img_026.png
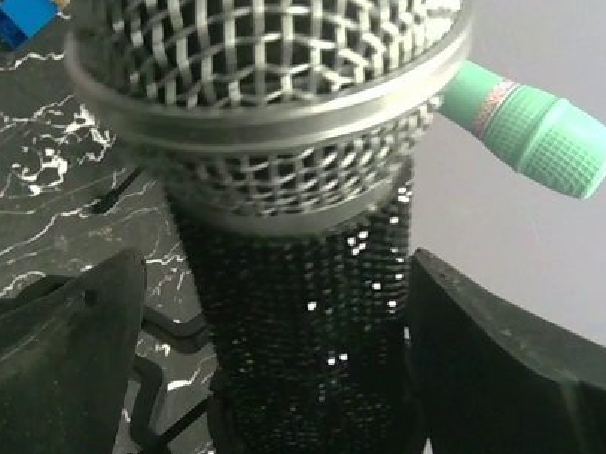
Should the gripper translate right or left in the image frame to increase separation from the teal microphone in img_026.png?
left
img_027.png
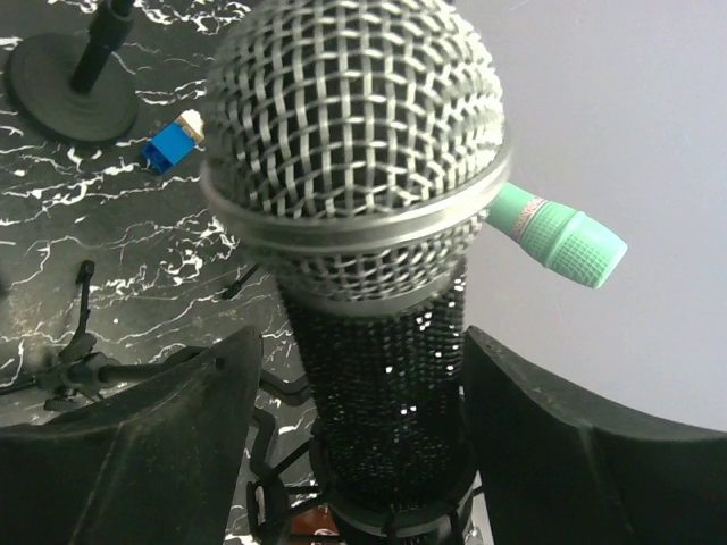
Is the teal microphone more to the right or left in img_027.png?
right
